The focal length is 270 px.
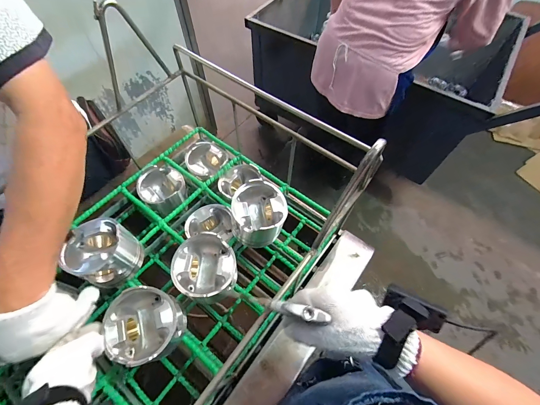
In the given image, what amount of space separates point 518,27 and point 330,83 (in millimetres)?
1040

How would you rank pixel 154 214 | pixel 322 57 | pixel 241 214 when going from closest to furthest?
pixel 241 214, pixel 154 214, pixel 322 57

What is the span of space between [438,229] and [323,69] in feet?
3.519

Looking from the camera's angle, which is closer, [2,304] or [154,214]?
[2,304]

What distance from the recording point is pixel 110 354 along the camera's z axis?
1.305ft

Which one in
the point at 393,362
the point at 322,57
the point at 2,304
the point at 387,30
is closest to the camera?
the point at 393,362

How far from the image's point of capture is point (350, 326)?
0.975 feet

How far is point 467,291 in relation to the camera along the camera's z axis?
1316 mm

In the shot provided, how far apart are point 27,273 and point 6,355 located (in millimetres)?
114

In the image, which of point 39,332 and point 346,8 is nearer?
point 39,332

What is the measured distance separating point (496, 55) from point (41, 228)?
1.822 meters

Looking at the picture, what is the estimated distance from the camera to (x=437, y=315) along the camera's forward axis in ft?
1.055

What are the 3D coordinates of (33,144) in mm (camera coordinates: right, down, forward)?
(-290, -71, 326)

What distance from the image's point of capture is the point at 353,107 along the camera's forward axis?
0.910 meters

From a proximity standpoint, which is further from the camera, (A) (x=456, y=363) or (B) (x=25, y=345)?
(B) (x=25, y=345)

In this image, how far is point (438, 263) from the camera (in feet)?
4.474

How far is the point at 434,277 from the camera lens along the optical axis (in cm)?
133.6

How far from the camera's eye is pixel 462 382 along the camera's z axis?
0.917ft

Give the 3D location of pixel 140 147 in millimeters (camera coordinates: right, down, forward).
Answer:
(-640, -271, 1316)

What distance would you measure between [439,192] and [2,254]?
1.867 meters

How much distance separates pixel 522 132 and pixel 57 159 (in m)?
2.558

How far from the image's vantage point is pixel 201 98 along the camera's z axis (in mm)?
1485

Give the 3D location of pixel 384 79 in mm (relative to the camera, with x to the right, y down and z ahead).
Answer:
(350, -374, 811)
